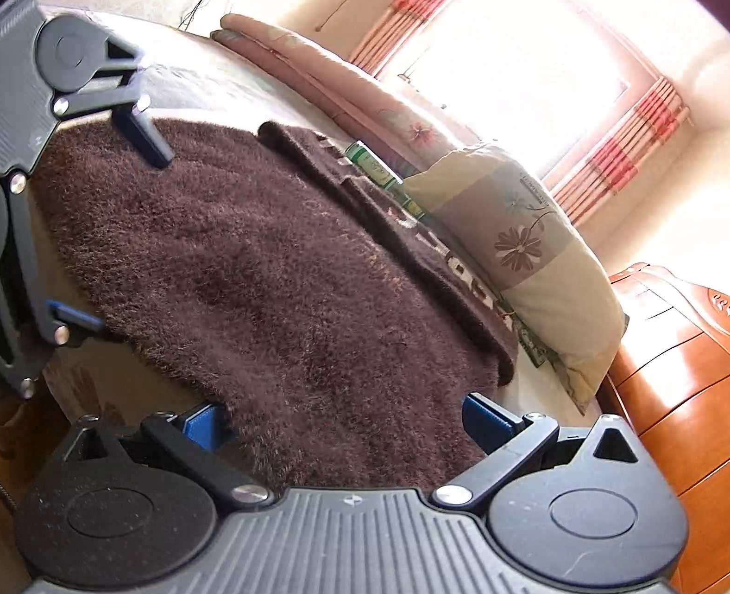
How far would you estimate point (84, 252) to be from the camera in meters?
0.15

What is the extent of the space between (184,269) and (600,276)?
0.84 metres

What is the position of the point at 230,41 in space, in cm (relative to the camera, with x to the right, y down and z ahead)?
(-51.5, -102.2, 101.5)

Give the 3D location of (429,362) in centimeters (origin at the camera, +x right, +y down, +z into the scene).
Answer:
(5.6, 5.6, 29.3)

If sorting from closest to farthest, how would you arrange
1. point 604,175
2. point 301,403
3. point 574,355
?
point 301,403
point 574,355
point 604,175

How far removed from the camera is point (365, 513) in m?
0.05

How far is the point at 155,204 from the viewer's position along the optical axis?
0.20 metres

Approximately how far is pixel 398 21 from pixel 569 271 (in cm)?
249.8

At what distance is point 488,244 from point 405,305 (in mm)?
440

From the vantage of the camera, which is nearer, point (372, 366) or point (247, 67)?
point (372, 366)

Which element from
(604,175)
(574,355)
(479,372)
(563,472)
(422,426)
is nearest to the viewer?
(563,472)

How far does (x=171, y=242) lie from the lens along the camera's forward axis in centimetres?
18.9

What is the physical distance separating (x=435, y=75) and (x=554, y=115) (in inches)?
38.72

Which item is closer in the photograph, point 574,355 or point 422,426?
point 422,426

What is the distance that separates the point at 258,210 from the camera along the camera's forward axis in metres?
0.28

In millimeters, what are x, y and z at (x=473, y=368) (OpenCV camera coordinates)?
(113, 73, 342)

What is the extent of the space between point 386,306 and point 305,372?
5.23 inches

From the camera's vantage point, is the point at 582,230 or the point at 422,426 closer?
the point at 422,426

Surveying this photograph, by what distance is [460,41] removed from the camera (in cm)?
214.3

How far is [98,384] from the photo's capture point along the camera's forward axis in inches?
4.85

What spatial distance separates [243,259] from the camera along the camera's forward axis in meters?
0.22

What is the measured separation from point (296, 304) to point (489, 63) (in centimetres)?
286.9

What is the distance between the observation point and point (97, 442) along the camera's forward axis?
64 millimetres
